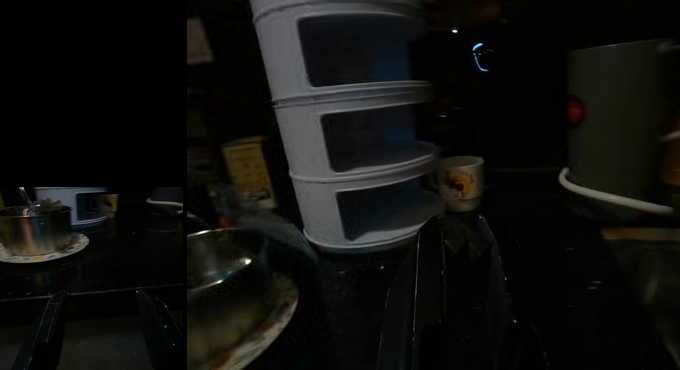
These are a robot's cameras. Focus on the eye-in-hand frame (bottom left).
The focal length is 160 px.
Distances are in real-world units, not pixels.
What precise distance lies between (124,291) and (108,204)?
49.5cm

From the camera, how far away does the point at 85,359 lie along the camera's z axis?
0.30 meters

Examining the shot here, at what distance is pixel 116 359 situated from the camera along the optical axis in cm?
30.9

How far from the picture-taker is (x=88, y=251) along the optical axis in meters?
0.31

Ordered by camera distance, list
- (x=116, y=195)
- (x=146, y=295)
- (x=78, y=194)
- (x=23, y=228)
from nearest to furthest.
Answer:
(x=146, y=295) → (x=23, y=228) → (x=78, y=194) → (x=116, y=195)

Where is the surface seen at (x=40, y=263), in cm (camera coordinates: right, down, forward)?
(-8.8, -2.7, 27.0)

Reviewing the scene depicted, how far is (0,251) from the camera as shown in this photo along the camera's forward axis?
0.985ft

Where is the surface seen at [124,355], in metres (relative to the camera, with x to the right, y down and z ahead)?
(0.065, 0.150, 0.304)

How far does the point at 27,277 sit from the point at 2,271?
0.05 metres

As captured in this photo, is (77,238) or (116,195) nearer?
(77,238)

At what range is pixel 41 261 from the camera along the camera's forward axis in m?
0.25

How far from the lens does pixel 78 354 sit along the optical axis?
0.29 metres

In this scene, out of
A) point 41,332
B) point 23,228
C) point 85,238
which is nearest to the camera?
point 41,332

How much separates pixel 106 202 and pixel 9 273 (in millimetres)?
482

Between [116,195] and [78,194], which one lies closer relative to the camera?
[78,194]

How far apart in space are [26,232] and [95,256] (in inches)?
4.93

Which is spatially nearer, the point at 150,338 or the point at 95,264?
the point at 150,338

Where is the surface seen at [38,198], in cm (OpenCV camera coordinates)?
(-16.5, -24.9, 47.8)

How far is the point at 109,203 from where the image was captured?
0.59 m

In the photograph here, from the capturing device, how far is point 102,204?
1.964 ft

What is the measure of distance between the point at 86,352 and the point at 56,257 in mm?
184

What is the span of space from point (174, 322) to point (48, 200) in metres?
0.35

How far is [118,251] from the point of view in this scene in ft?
1.02
